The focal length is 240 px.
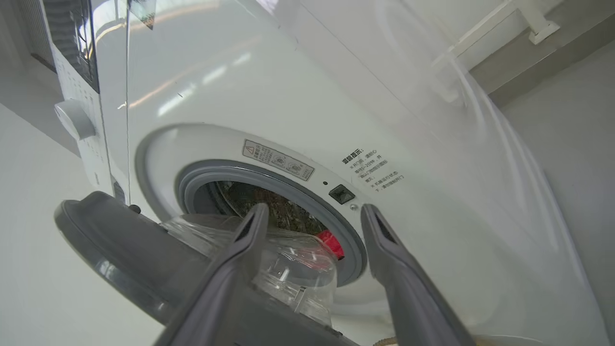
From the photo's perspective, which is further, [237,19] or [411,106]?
[411,106]

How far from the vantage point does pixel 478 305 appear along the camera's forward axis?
0.29 meters

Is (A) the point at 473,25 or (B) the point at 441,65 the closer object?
(B) the point at 441,65

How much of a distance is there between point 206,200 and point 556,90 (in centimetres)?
94.0

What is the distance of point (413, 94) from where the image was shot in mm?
227

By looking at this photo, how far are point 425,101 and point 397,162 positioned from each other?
10.2 cm

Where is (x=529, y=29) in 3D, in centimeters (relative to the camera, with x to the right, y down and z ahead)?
(70.5, -45.0, 69.6)

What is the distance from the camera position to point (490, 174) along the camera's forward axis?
0.26m

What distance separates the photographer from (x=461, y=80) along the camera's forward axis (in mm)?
398

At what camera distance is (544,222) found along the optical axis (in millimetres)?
301

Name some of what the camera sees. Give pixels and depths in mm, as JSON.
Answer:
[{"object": "washing machine", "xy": [337, 96], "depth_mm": 161}]

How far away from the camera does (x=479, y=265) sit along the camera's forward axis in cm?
23.2

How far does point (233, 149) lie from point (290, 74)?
133 millimetres

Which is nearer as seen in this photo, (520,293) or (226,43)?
(226,43)

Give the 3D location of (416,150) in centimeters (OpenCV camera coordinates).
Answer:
(8.4, -1.7, 17.8)

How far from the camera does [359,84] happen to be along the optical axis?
0.17 meters

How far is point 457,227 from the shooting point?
20.6cm

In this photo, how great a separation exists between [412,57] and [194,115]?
259 millimetres
